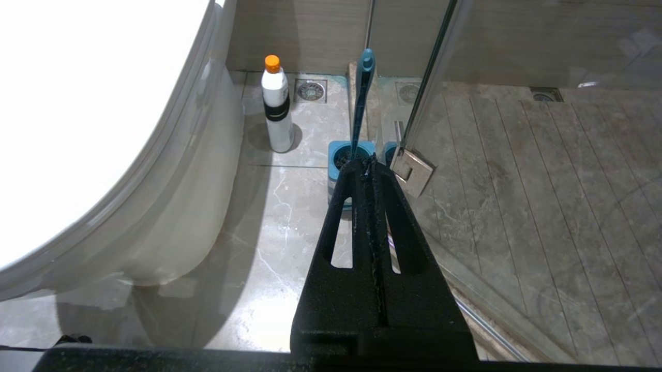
I'm wondering how far the white bottle at (277, 110) is from point (72, 307). Give it in centimeters. Tell me briefly.
The distance is about 57.6 cm.
How much farther from the camera is point (356, 16) than point (481, 303) in centimeters? Tell me briefly.
Approximately 19.8 cm.
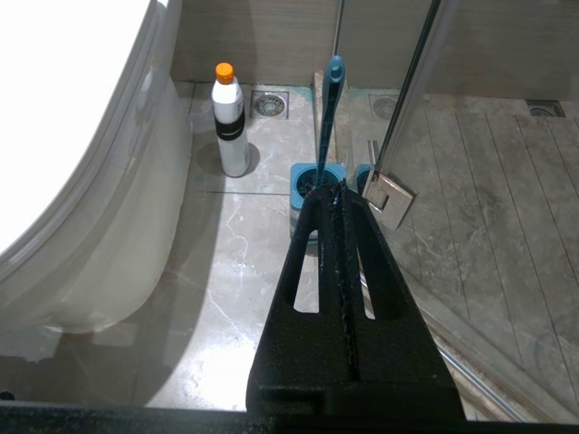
I'm wondering how far the orange cap at (225, 73) is from point (134, 36). Give it in centimeters. Tell me briefly.
The distance is about 18.6 cm.
How much farther from the camera is point (239, 257) than point (446, 94) in centimeters? Tell me briefly.
Approximately 41.0 cm.
